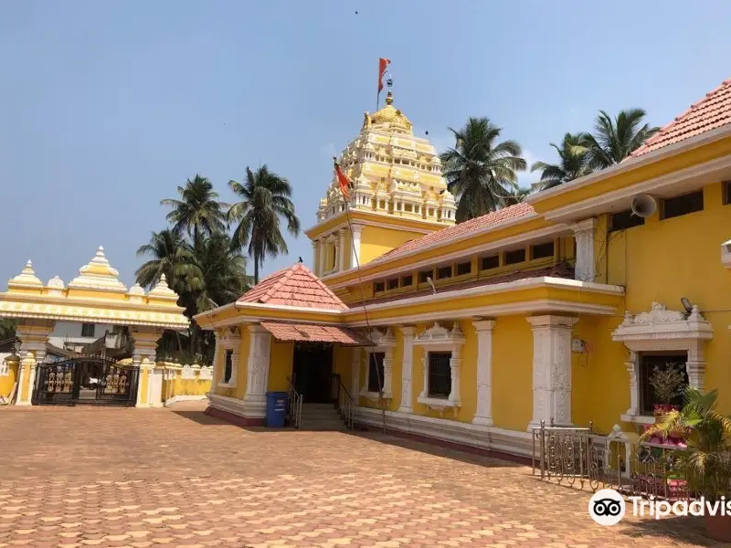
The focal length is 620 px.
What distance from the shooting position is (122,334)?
37801 millimetres

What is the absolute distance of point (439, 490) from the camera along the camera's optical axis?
26.6ft

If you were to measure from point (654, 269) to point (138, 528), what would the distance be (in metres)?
8.46

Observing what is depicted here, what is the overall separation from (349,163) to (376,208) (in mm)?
3280

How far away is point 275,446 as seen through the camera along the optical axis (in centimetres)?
1222

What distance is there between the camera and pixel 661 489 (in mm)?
7487

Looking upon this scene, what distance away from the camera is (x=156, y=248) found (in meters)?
39.6

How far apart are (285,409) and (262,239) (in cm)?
2317

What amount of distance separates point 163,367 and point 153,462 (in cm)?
1298

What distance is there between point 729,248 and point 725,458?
6.94 feet

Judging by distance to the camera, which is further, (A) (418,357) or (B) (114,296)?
(B) (114,296)

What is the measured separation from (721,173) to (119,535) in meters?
8.96

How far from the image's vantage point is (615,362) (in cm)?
1053

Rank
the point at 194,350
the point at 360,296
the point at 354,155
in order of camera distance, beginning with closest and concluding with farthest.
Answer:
the point at 360,296
the point at 354,155
the point at 194,350

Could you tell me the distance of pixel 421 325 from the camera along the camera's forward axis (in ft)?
47.1

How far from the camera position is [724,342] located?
873cm

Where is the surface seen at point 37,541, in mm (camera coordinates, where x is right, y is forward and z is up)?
(-2843, 5453, -2315)

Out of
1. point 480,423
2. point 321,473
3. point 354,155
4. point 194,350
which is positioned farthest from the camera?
point 194,350

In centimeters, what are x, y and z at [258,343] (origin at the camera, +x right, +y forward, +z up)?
(-281, 1634, -183)

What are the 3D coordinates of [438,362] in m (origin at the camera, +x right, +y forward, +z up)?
(1.63, 13.85, -1.97)

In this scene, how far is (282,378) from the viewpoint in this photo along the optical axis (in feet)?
55.1

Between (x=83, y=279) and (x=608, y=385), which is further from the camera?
(x=83, y=279)

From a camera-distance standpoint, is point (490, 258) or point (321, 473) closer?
point (321, 473)
